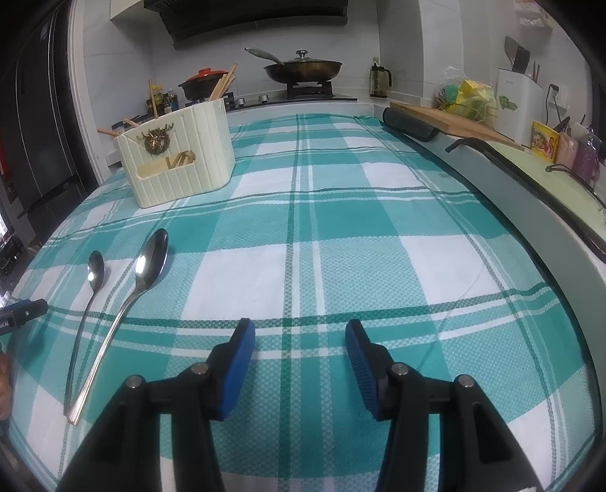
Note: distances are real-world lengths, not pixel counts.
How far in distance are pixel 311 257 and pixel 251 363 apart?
0.095 m

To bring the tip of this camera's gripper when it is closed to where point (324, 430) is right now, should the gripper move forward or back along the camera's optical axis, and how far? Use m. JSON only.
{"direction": "back", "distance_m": 0.033}

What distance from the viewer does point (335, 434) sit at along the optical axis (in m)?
0.093

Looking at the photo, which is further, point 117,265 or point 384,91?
point 384,91

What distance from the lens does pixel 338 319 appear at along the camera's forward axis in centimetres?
14.5

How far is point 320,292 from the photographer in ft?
0.530

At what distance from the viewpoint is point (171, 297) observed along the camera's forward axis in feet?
0.550

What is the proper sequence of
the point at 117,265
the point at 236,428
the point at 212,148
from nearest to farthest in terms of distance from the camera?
the point at 236,428, the point at 117,265, the point at 212,148

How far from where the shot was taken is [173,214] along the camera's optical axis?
266 mm

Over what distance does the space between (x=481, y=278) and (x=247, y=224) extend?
0.746 ft

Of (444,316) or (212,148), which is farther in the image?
(212,148)

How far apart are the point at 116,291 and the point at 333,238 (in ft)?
0.711

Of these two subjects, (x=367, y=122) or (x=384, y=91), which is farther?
(x=384, y=91)

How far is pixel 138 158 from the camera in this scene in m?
0.241

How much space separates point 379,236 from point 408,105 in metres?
0.482

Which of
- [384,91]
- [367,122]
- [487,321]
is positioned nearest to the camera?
[487,321]

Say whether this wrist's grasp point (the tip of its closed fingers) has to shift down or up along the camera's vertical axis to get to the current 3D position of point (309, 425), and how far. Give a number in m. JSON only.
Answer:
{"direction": "down", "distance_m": 0.048}

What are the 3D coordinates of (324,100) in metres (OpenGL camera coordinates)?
(0.089, 0.560, -0.663)

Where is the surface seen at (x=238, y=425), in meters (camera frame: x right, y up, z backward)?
(-0.033, -0.088, -0.099)

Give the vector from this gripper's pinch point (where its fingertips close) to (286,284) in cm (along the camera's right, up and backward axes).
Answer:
(-1.0, 2.0, -4.1)

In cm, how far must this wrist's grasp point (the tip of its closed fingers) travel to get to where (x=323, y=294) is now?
3.8

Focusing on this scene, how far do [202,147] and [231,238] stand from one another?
14.5 cm

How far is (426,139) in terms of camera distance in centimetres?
33.5

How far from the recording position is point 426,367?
0.368 ft

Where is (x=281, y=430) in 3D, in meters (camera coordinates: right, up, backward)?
(-0.009, -0.087, -0.097)

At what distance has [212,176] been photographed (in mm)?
289

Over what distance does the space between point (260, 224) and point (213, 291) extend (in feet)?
0.289
